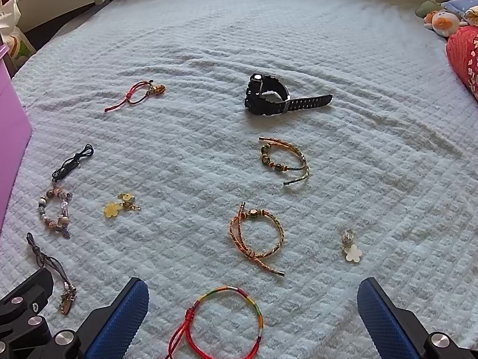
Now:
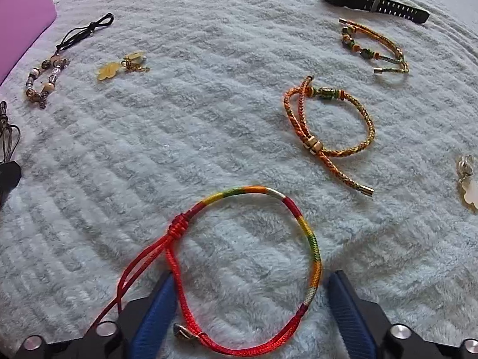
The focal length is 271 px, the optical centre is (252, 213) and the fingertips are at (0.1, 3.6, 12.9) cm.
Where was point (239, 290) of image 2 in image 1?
[228, 335]
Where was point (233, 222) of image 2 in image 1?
[217, 304]
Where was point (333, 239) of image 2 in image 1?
[267, 302]
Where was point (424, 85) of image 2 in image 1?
[321, 180]
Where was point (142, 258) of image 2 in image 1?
[179, 331]
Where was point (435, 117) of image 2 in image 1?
[327, 205]
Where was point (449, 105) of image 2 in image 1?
[339, 190]
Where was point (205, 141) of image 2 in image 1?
[191, 261]
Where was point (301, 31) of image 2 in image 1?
[233, 157]
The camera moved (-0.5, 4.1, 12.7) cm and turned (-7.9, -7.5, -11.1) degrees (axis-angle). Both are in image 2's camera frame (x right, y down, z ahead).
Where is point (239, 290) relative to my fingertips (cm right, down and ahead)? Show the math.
Match in image 1: (228, 335)
Lens distortion: small
Without the rotation = (228, 335) rotated by (7.9, 7.5, 11.1) degrees = (245, 289)
Disparity in x = 245 - 239 = 6 px, too small to triangulate
Depth ≈ 11.1 cm
Right of the camera = (x - centre x) · depth / focal length = (239 - 252) · 11.1 / 271 = -0.5 cm
Down from the camera = (y - centre y) · depth / focal length = (290 - 213) · 11.1 / 271 = 3.2 cm
Offset = (right, down, depth) - fingertips = (-0.5, 3.2, 11.1) - (0.1, 3.6, 12.9) = (-0.6, -0.4, -1.8) cm
Between the fingers? yes
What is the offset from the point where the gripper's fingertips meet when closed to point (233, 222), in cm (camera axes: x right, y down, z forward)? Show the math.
Match in image 1: (217, 304)
Lens distortion: too large to triangulate
Depth ≈ 12.3 cm
Right of the camera = (x - centre x) · depth / focal length = (233 - 252) · 12.3 / 271 = -0.9 cm
Down from the camera = (y - centre y) · depth / focal length = (222 - 213) · 12.3 / 271 = 0.4 cm
Offset = (right, down, depth) - fingertips = (-0.9, 0.4, 12.3) - (0.1, 3.6, 12.9) = (-1.0, -3.2, -0.6) cm
Between the fingers? no
